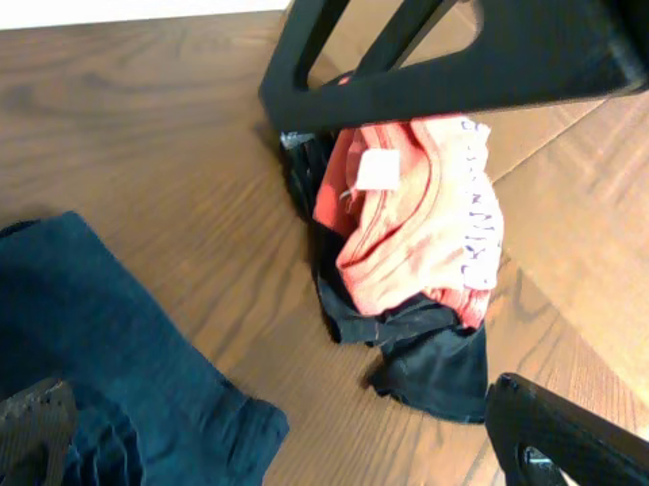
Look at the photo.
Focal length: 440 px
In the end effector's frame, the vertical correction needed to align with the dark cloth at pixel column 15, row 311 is 2.8 inches down.
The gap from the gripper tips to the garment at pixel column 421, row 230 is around 13.4 inches.
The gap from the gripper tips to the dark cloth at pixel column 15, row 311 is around 8.3 inches.
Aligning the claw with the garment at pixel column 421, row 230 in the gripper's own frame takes 5.1 inches right and 3.8 inches down.
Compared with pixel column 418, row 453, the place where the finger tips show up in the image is higher.
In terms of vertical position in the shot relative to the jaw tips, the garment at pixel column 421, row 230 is further up.
